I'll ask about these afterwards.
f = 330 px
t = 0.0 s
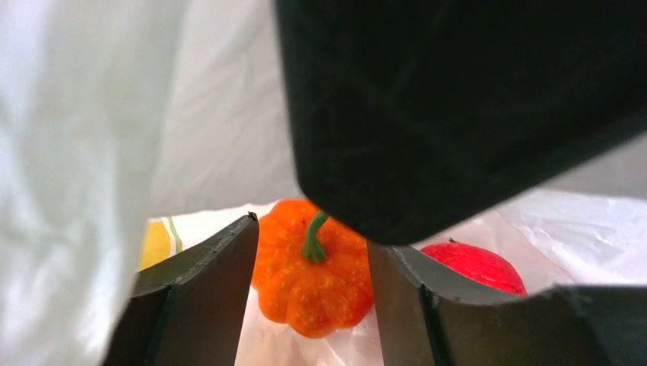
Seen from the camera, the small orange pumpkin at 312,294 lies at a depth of 6.3 inches.
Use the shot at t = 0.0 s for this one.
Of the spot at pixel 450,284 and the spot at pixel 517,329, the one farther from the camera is the spot at pixel 450,284.
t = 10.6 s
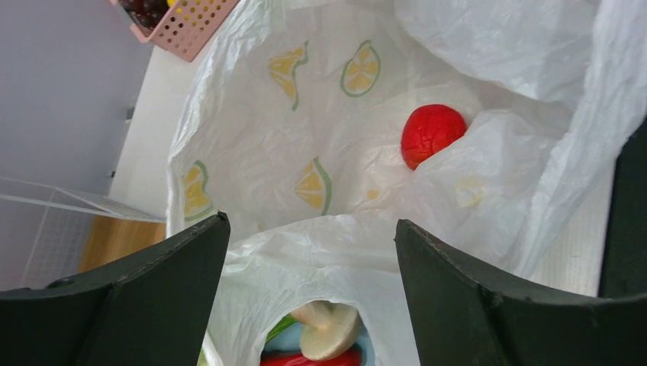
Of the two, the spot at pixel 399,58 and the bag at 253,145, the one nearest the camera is the bag at 253,145.
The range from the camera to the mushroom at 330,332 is 12.2 inches.
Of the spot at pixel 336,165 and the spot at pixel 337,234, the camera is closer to the spot at pixel 337,234.
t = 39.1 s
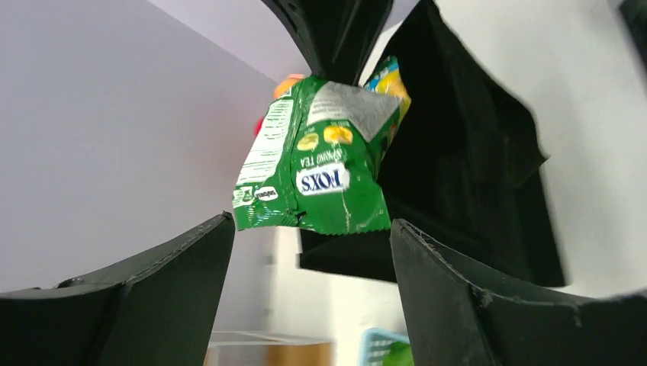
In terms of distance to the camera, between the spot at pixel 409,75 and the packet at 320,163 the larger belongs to the spot at pixel 409,75.
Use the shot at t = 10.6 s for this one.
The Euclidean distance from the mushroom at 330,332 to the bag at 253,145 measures 7.4 inches.
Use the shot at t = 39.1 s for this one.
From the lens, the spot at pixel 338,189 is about 7.1 inches away.
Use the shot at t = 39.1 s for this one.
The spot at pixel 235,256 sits 30.3 inches from the camera.
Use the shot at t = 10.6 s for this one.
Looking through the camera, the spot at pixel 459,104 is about 13.1 inches away.
